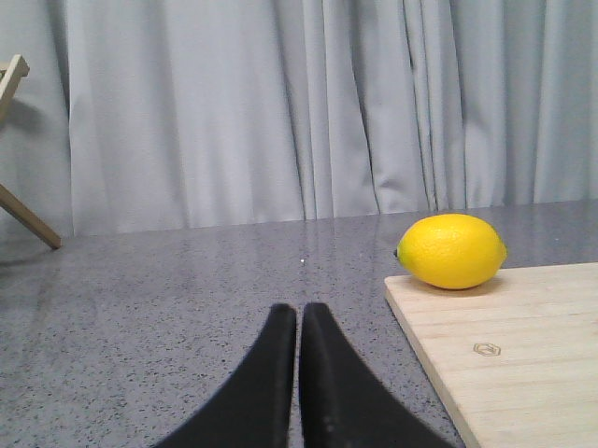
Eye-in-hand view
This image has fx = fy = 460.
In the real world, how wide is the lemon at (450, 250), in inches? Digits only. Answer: 3.3
